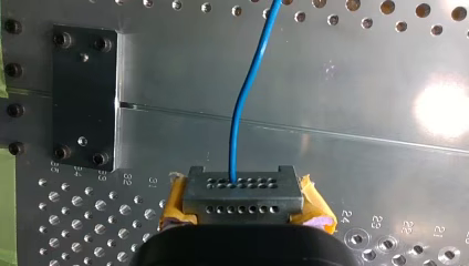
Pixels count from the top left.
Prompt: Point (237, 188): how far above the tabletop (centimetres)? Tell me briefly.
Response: Measured up from the tabletop, point (237, 188) is at 11.2 cm.

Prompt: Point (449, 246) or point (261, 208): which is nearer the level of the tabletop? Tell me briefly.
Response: Of point (449, 246) and point (261, 208), point (449, 246) is lower.

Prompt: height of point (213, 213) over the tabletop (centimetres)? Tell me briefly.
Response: Measured up from the tabletop, point (213, 213) is at 11.9 cm.

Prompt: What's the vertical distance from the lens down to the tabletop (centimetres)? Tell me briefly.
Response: The lens's height over the tabletop is 22.3 cm.

